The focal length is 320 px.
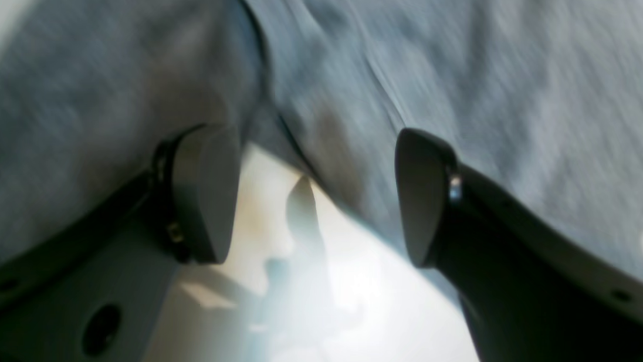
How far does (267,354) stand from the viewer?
0.185 meters

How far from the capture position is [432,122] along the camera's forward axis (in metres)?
0.201

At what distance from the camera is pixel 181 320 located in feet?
0.592

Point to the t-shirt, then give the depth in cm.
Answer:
[406, 54], 20.2 cm

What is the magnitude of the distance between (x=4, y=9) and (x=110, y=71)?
0.240 ft

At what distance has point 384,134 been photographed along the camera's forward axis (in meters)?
0.197

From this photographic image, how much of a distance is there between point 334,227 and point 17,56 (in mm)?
206

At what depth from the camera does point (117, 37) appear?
0.179 m

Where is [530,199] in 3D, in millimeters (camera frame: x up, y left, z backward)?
(-11, -132, -207)

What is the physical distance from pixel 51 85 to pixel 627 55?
14.68 inches

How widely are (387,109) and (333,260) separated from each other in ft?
0.321

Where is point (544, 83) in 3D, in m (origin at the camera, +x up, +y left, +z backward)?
(0.065, -0.147, -0.214)

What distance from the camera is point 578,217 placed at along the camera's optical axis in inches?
8.50

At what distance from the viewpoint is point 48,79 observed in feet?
0.572

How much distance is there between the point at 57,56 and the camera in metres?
0.176
